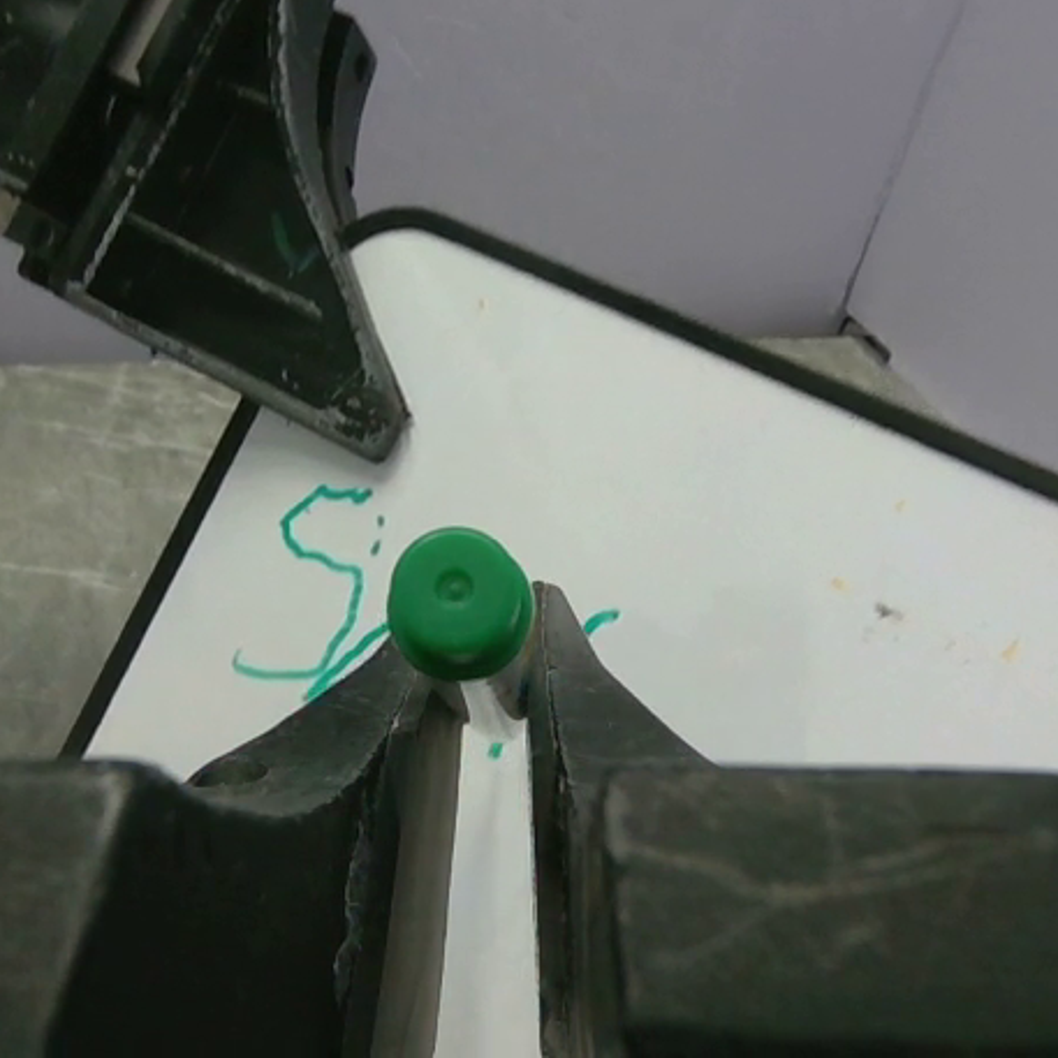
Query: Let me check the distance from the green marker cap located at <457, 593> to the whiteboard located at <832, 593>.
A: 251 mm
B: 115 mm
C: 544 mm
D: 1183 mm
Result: B
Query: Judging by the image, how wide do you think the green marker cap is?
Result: 16 mm
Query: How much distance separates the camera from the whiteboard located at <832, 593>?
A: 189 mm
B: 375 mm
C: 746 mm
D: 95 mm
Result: A
